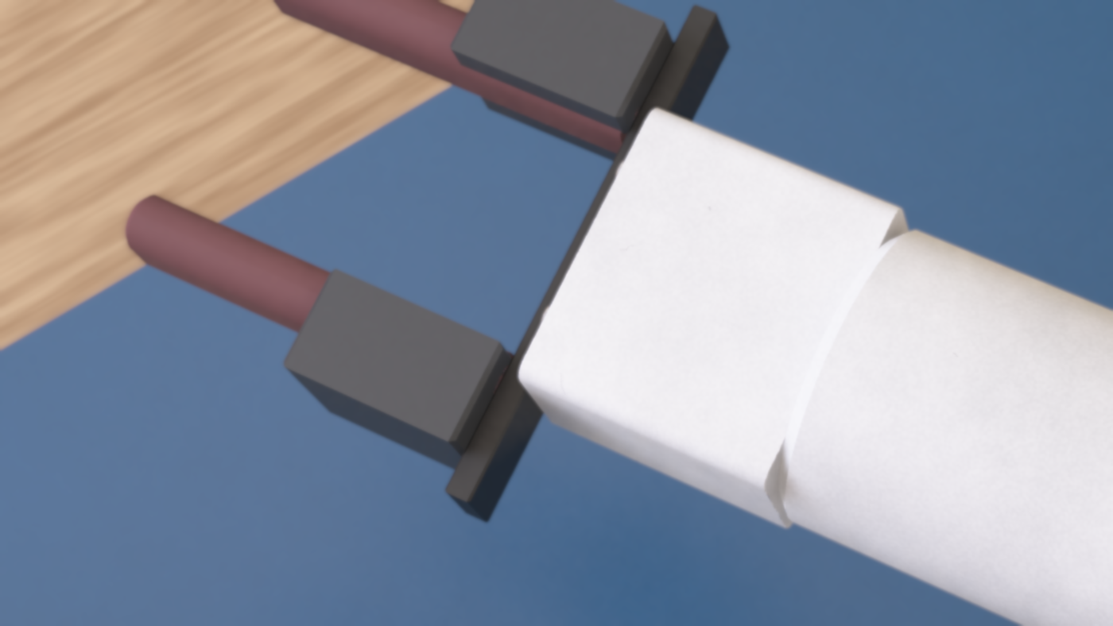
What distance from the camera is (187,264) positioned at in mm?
676

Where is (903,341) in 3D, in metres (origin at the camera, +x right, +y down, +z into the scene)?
(0.067, 0.005, 0.616)

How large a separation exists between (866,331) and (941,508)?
37 mm

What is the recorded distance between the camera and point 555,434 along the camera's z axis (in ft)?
2.68

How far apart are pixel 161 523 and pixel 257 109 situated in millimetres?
1058

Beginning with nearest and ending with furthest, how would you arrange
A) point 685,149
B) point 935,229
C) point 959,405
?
1. point 959,405
2. point 685,149
3. point 935,229

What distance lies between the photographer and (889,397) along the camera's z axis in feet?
2.02

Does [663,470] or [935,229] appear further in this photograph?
[935,229]

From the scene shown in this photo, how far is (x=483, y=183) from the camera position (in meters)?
0.85

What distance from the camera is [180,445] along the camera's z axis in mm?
821

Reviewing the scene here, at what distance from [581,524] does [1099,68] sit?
0.618 ft

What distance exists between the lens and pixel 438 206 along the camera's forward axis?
84.6 centimetres

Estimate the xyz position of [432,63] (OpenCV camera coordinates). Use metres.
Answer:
(-0.026, -0.053, 0.683)

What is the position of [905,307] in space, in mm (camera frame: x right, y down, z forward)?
(67, -1, 619)

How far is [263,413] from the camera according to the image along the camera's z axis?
0.82 m

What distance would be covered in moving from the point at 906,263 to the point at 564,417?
82 mm

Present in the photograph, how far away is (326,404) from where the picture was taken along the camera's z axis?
26.74 inches

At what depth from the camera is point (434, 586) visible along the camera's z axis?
802 mm

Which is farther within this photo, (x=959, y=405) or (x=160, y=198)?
(x=160, y=198)

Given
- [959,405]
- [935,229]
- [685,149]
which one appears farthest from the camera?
[935,229]

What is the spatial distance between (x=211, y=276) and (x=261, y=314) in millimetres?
15

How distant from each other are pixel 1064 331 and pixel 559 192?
252mm

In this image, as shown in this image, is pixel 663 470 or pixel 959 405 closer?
pixel 959 405
